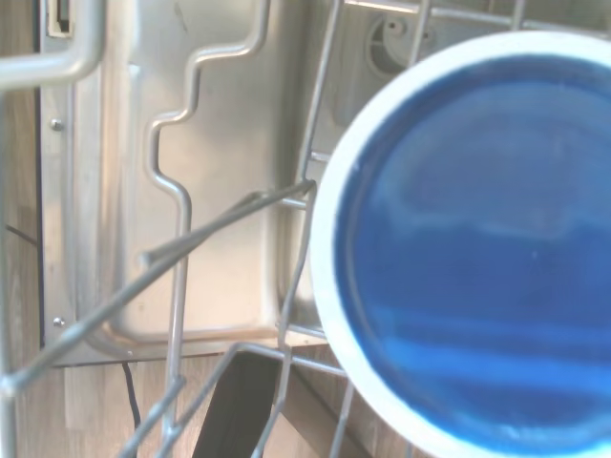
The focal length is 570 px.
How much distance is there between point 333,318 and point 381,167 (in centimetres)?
3.4

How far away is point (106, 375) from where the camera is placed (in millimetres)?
973

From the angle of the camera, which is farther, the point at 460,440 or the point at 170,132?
the point at 170,132

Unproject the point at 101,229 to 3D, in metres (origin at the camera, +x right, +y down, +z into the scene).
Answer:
(-0.122, -0.002, 0.331)

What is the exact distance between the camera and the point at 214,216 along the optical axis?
0.33m

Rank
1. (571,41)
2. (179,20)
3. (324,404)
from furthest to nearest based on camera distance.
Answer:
(324,404) → (179,20) → (571,41)

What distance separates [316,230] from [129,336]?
263mm

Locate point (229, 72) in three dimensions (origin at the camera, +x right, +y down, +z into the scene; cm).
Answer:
(-4.5, -8.5, 30.5)

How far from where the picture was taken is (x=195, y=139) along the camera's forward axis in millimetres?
317

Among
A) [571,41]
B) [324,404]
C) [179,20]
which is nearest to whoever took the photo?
[571,41]

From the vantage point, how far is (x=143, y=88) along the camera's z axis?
305mm

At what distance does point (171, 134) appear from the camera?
0.32 metres

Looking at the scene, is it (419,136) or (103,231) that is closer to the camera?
(419,136)

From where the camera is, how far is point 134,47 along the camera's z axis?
0.975 ft

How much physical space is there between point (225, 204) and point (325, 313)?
221mm

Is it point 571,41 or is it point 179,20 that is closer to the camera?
point 571,41

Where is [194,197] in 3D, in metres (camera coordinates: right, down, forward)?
(-0.068, -0.020, 0.328)

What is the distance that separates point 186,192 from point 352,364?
0.22m

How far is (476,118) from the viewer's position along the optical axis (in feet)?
0.40

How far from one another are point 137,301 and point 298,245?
10.2cm

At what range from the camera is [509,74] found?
11.6cm

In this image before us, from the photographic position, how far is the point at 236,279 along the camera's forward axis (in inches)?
13.74

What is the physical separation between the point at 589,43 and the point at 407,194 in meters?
0.04
